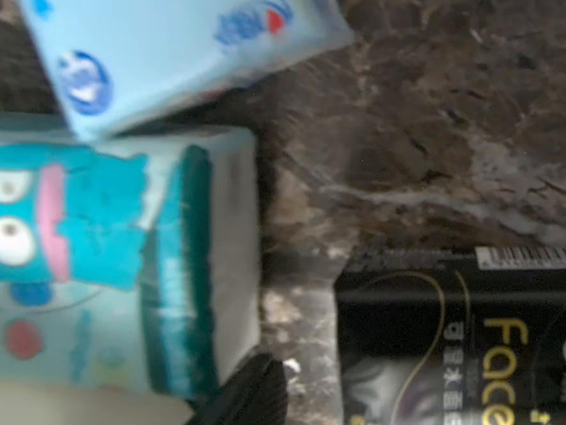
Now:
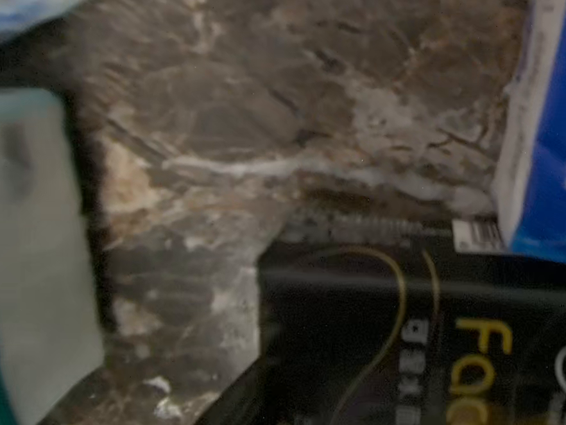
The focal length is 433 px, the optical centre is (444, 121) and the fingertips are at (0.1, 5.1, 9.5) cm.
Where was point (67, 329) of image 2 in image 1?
[242, 312]
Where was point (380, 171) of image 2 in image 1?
[488, 207]
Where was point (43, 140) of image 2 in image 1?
[245, 166]
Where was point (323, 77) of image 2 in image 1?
[452, 131]
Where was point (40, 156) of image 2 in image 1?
[243, 179]
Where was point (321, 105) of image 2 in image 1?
[447, 152]
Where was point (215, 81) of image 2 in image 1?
[368, 129]
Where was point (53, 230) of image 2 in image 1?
[244, 235]
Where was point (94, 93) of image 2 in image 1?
[276, 131]
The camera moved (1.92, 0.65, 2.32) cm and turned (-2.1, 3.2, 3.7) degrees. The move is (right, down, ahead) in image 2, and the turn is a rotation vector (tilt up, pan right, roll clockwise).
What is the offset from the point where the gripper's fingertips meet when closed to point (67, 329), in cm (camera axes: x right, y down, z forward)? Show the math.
Match in image 1: (242, 312)
Lens distortion: small
Without the rotation = (242, 312) rotated by (2.1, -3.2, -3.7) degrees = (228, 312)
Shift in x = 228 − 67 = 161 px
Pixels from centre = 228 − 444 = -216 px
Depth = (focal length × move right − pixels from centre × move ahead) ÷ shift = (433 × 1.92 − (-216) × 2.32) ÷ 161 = (831.36 − (-501.12)) ÷ 161 = 1332.48 ÷ 161 = 8.3 cm
Right of the camera ≈ -7.2 cm
Down from the camera ≈ 3.7 cm
Offset = (right, down, depth) − fingertips = (-7.2, 3.7, 8.3) − (0.1, 5.1, 9.5) = (-7.3, -1.4, -1.2) cm
If I closed now, would that point be between the fingertips? no
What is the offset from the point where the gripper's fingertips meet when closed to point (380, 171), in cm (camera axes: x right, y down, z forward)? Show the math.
Match in image 1: (488, 207)
Lens distortion: small
Without the rotation = (488, 207) rotated by (2.1, -3.2, -3.7) degrees = (468, 188)
Shift in x = 468 − 380 = 88 px
Pixels from centre = 468 − 444 = 24 px
Depth = (focal length × move right − pixels from centre × move ahead) ÷ shift = (433 × 1.92 − 24 × 2.32) ÷ 88 = (831.36 − 55.68) ÷ 88 = 775.68 ÷ 88 = 8.8 cm
Right of the camera = (x − centre x) × depth ÷ focal length = (380 − 444) × 8.8 ÷ 433 = -1.3 cm
Down from the camera = (y − centre y) × depth ÷ focal length = (171 − 121) × 8.8 ÷ 433 = 1.0 cm
Offset = (right, down, depth) − fingertips = (-1.3, 1.0, 8.8) − (0.1, 5.1, 9.5) = (-1.4, -4.1, -0.7) cm
If I closed now, would that point be between the fingertips? no
